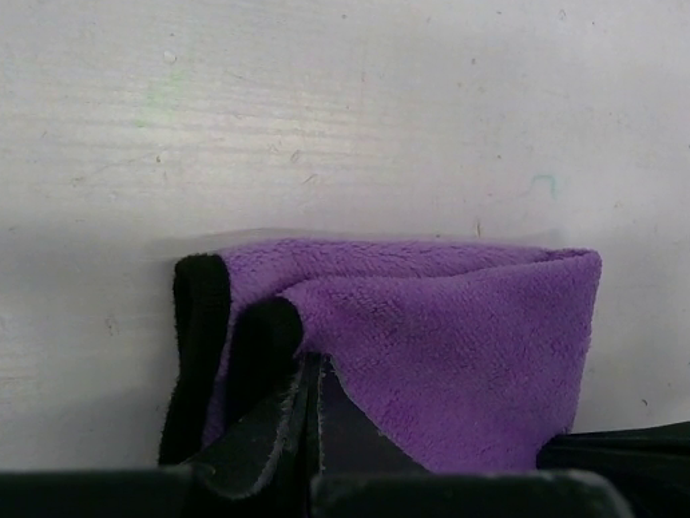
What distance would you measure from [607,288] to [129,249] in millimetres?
190

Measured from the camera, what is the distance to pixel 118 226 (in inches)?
5.13

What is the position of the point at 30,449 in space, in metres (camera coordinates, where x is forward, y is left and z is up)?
(0.124, 0.077, -0.046)

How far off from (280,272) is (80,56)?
7.0cm

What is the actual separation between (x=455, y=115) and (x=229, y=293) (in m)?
0.098

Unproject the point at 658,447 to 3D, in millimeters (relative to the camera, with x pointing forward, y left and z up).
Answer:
(165, -102, -61)

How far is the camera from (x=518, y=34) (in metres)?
0.187

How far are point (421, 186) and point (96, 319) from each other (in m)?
0.105

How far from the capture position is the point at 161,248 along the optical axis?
0.444ft

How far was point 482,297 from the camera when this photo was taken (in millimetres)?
162

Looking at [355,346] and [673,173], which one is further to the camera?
[673,173]

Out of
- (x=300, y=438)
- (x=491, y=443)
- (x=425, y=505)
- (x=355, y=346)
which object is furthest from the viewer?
(x=491, y=443)

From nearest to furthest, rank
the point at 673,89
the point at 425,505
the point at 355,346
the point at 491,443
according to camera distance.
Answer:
the point at 425,505 < the point at 355,346 < the point at 491,443 < the point at 673,89

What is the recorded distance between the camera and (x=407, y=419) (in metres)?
0.163

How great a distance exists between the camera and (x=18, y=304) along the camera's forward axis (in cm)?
12.1

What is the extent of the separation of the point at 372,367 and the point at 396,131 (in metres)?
0.074

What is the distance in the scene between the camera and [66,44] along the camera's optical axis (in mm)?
122

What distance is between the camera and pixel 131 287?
133 millimetres

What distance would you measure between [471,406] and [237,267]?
3.60 inches

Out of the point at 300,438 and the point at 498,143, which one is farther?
the point at 498,143

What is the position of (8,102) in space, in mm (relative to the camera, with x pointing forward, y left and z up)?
(118, 76, 35)

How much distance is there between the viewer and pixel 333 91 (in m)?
0.155

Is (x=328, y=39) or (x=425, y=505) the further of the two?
(x=328, y=39)
